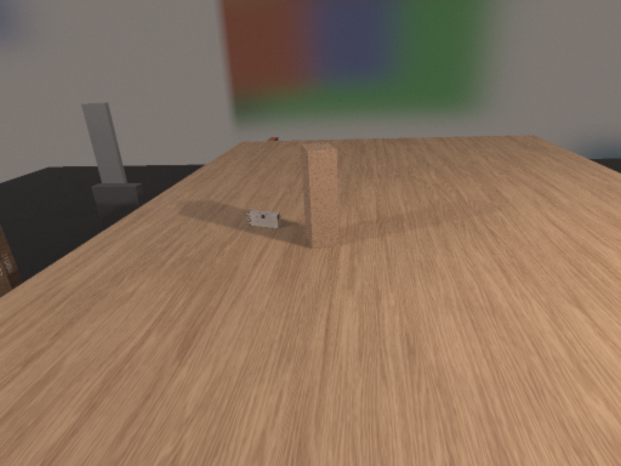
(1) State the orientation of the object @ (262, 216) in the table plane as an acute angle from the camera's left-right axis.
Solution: 21 degrees
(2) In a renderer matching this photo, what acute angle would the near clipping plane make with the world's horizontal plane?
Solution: 67 degrees
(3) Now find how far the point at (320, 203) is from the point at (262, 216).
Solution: 151 millimetres
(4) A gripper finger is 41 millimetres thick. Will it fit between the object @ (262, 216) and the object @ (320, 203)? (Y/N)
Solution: Y
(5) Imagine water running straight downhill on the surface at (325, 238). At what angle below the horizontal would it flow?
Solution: 90 degrees
